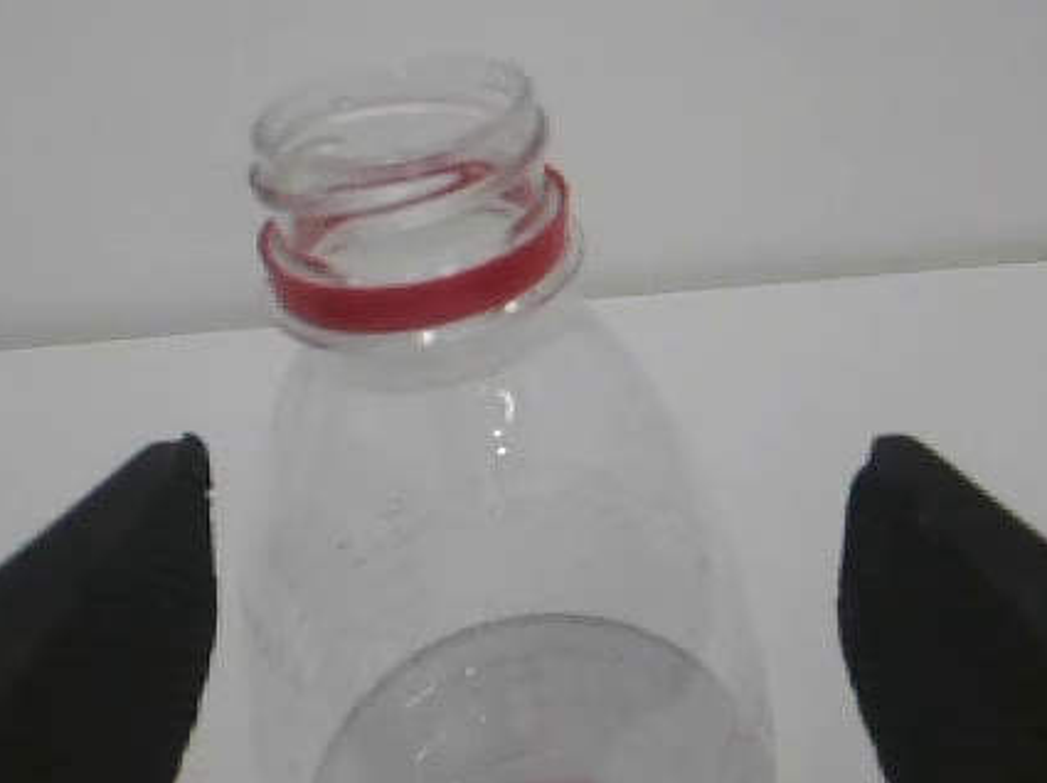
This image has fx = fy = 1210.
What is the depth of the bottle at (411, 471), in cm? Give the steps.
Actual span ≈ 14.5 cm
Endpoints: (264, 480), (683, 456)
Apparent span = √((683 − 264)² + (480 − 456)²) = 420 px
Distance = focal length × actual span ÷ apparent span = 1210 × 14.5 ÷ 420 = 41.8 cm
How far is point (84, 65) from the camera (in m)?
0.47
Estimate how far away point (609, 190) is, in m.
0.49
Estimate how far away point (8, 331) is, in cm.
54.4
